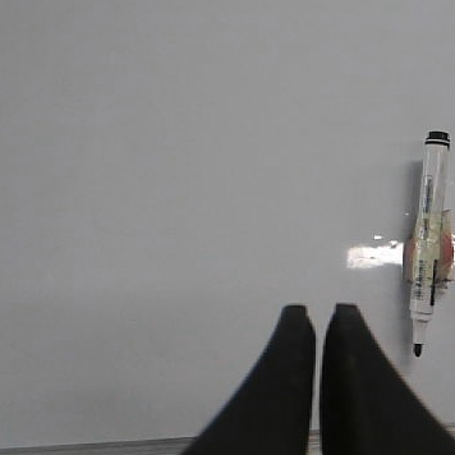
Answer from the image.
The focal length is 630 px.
Query: Could you tell me how far to the left or right the marker is from the fingers?
Options: right 7.0 centimetres | left 7.0 centimetres
Result: right 7.0 centimetres
Query: Advance the TCP 30 centimetres along its approach direction: would it remain short of the marker?
Options: Yes | No
Result: No
